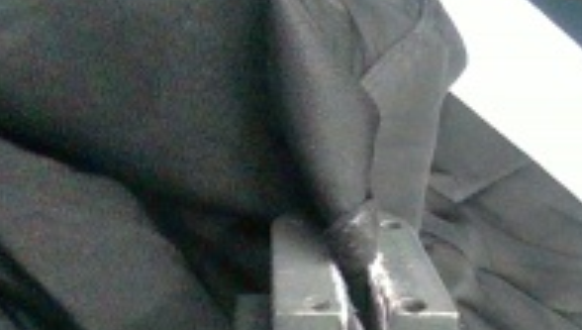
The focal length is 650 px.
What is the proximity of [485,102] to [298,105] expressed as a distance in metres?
0.198

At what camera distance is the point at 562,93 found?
1.098ft

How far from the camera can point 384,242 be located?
0.332 feet

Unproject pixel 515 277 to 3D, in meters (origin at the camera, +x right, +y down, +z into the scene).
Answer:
(0.071, 0.036, 0.203)

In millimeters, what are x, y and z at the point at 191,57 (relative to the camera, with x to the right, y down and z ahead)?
(-15, -16, 101)

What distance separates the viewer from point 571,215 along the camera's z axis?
24.7 centimetres

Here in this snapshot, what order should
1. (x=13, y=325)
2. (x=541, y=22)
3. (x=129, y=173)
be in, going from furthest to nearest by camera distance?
(x=541, y=22) → (x=129, y=173) → (x=13, y=325)

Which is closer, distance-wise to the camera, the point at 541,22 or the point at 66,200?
the point at 66,200

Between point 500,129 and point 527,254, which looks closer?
point 527,254

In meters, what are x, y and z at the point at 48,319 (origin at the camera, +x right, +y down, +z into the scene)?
(-0.035, 0.022, 0.091)

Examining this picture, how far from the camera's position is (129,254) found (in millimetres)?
104

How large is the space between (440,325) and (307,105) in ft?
0.124

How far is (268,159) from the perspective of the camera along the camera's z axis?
0.108 meters

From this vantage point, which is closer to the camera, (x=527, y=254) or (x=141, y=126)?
(x=141, y=126)

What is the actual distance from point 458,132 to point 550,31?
0.185m

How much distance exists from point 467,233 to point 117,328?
13.8 cm

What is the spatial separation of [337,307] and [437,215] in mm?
127

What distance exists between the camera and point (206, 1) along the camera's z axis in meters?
0.099

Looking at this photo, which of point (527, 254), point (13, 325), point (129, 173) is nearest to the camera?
point (13, 325)

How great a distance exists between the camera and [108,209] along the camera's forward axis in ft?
0.354

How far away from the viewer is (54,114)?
0.104m

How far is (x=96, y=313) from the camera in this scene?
9.2cm

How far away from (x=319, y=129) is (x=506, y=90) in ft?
0.727
